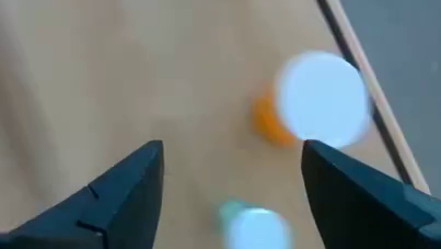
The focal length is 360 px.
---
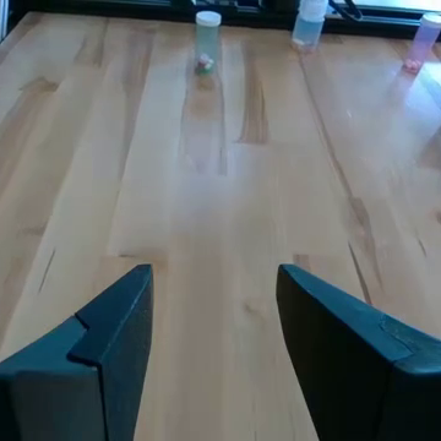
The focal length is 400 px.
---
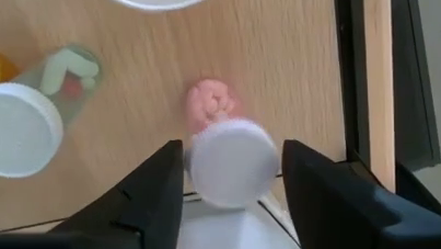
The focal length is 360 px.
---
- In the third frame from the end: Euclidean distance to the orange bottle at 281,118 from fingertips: 6.4 cm
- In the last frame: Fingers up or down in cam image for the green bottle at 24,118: up
